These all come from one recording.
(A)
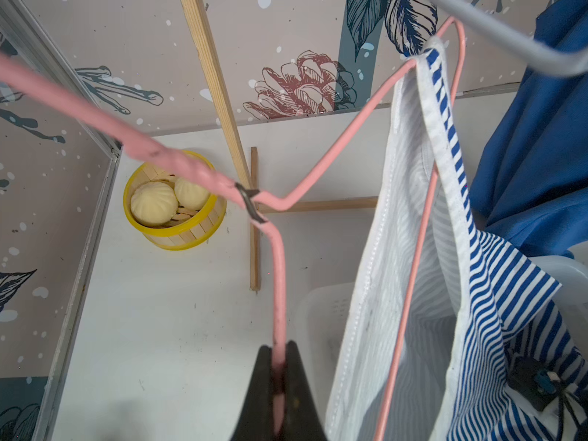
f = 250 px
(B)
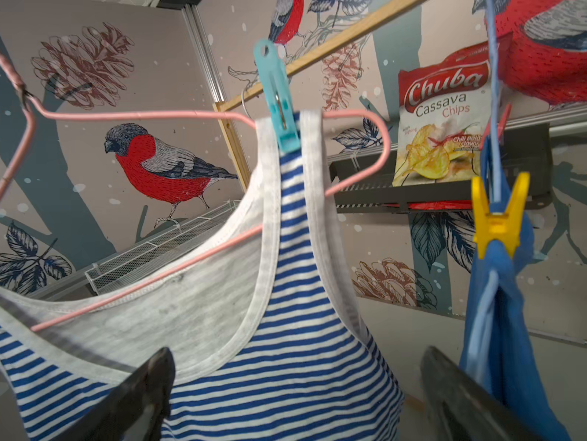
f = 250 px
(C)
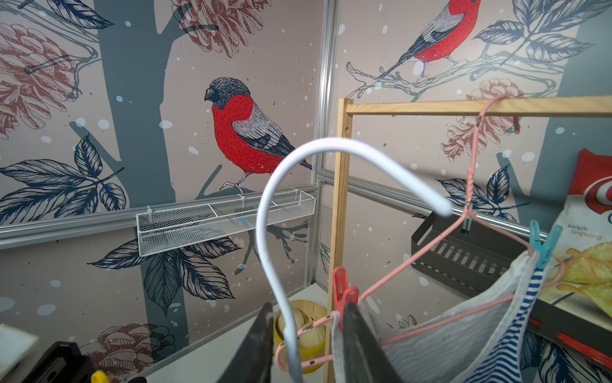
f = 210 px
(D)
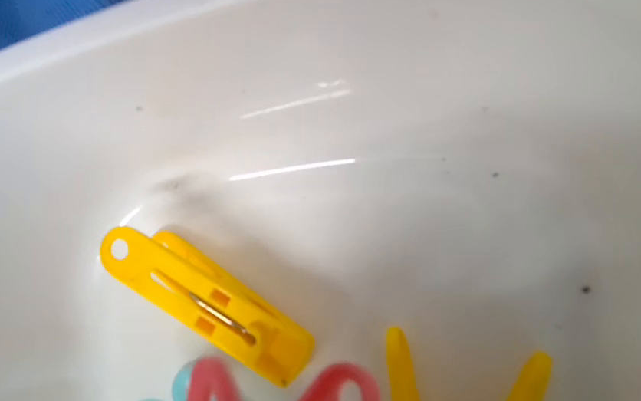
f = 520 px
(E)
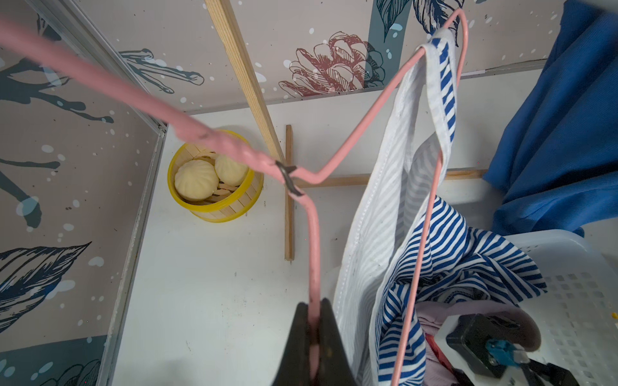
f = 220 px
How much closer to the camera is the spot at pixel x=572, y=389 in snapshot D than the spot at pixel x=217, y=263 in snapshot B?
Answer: 0.069 m.
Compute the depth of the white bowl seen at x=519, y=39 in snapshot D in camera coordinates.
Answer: 0.082 m.
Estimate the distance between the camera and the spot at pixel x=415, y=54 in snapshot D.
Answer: 0.092 m.
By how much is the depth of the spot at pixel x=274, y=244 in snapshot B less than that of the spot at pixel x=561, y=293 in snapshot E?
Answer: 0.111 m.
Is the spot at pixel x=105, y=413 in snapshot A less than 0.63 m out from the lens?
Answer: Yes.
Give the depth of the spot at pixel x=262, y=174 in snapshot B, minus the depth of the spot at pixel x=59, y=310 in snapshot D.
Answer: 0.028 m.
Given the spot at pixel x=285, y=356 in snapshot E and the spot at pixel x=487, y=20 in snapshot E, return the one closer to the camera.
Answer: The spot at pixel x=285, y=356 in snapshot E.
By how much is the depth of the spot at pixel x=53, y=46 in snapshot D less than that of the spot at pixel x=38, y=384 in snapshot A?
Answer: 0.271 m.
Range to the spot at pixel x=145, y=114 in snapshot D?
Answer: 0.108 m.
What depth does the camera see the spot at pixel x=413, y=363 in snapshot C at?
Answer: 0.246 m.
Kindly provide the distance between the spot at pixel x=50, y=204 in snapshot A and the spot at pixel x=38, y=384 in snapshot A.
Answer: 0.274 m.
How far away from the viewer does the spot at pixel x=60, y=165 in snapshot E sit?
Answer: 0.355 m.
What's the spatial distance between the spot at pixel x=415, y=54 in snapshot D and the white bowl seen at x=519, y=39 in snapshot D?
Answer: 0.016 m.
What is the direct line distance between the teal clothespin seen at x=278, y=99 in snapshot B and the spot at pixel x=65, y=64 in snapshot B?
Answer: 0.736 m.
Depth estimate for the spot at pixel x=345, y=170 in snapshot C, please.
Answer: 0.380 m.
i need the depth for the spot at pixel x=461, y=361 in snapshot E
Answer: 0.182 m.
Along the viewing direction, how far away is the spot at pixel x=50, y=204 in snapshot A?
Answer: 0.401 m.
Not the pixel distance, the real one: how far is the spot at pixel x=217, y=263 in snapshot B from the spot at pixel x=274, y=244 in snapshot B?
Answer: 0.047 m.
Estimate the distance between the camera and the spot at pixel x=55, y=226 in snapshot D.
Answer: 0.129 m.
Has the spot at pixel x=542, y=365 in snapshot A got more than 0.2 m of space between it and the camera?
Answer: Yes.
